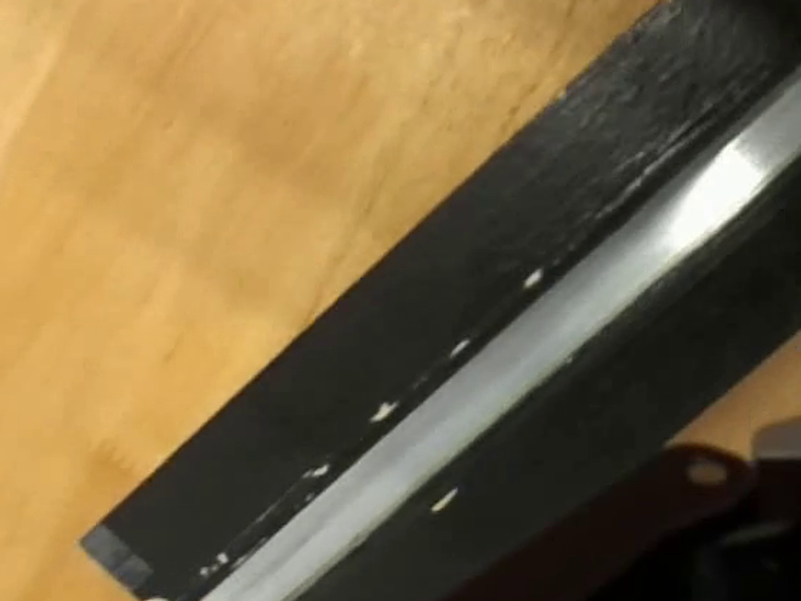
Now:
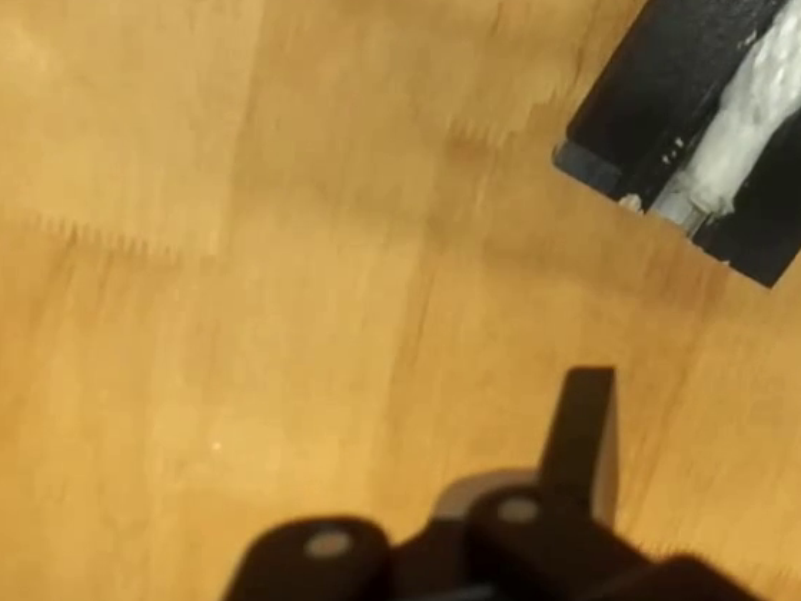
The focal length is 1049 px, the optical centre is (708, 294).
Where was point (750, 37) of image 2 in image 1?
[323, 470]
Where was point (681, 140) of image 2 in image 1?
[225, 557]
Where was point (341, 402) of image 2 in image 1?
out of view
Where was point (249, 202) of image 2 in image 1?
out of view
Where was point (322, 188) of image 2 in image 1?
out of view
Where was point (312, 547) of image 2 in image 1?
on the gripper
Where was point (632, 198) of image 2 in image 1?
out of view
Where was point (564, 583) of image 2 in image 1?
on the gripper
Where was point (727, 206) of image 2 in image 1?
out of view
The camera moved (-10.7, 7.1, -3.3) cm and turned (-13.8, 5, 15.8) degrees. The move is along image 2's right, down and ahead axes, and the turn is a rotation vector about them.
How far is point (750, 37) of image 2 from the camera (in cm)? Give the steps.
Match in image 1: (323, 470)
Lens distortion: small
Without the rotation = (323, 470) rotated by (13.8, -5, -15.8) degrees = (256, 332)
Parallax in x = 256 - 750 = -494 px
Pixels from centre = 256 - 708 = -452 px
Depth = (focal length · move right - pixels from centre · move ahead) / parallax = (1049 · (-10.7) - (-452) · (-3.3)) / (-494) = (-11224.3 - 1491.6) / (-494) = -12715.9 / (-494) = 25.7 cm
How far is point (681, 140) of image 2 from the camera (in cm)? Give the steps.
Match in image 1: (225, 557)
Lens distortion: small
Without the rotation = (225, 557) rotated by (13.8, -5, -15.8) degrees = (192, 440)
Parallax in x = 192 - 681 = -489 px
Pixels from centre = 192 - 708 = -516 px
Depth = (focal length · move right - pixels from centre · move ahead) / parallax = (1049 · (-10.7) - (-516) · (-3.3)) / (-489) = (-11224.3 - 1702.8) / (-489) = -12927.1 / (-489) = 26.4 cm
